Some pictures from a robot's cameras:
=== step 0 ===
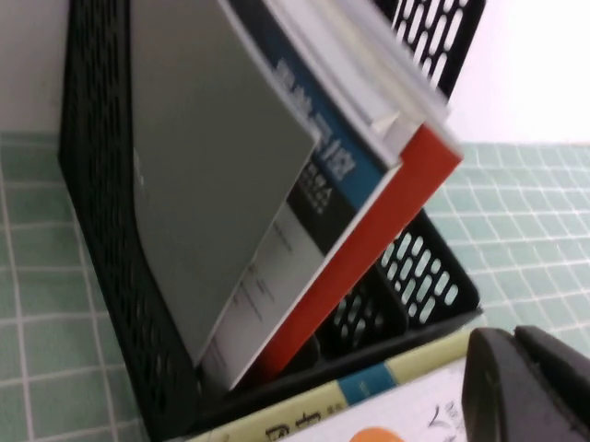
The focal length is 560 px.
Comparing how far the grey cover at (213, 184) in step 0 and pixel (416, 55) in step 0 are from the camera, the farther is pixel (416, 55) in step 0.
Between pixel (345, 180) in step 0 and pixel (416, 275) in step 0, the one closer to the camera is pixel (345, 180) in step 0.
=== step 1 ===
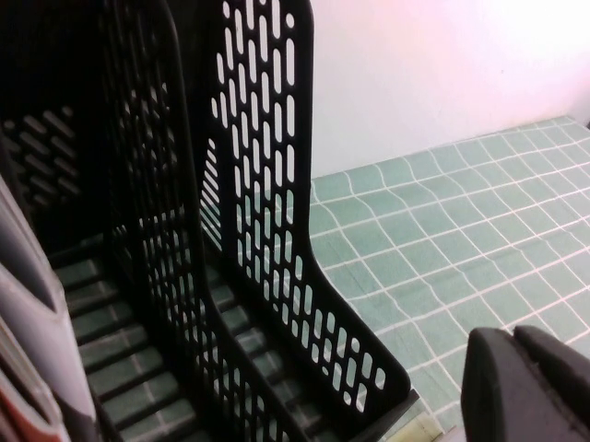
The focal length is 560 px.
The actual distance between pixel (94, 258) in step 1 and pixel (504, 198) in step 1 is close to 0.53 m.
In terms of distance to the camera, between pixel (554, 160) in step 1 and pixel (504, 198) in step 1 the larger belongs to pixel (554, 160) in step 1.
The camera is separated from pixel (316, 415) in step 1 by 0.43 m.
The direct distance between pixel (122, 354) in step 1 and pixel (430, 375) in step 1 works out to 0.27 m.
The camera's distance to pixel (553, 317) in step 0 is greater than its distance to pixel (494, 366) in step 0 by 0.53 m.
